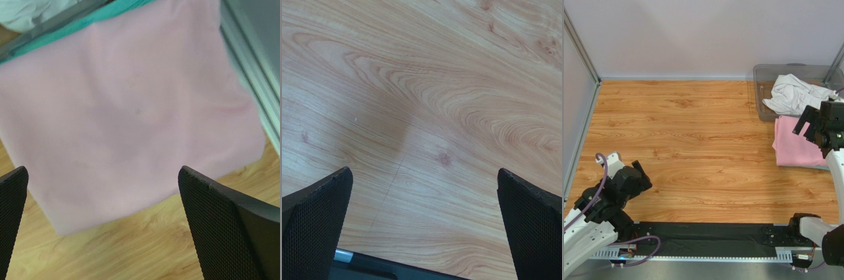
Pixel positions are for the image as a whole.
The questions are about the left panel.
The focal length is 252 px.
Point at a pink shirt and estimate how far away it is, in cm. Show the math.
Pixel: (102, 193)
Edges: (12, 161), (232, 68)
Apparent size = sqrt((232 - 12)^2 + (161 - 68)^2) = 239 px
Real size: about 23.2 cm
Distance = focal length * real size / apparent size = 252 * 23.2 / 239 = 24.5 cm
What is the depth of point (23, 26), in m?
0.334
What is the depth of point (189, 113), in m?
0.244
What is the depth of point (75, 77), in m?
0.251
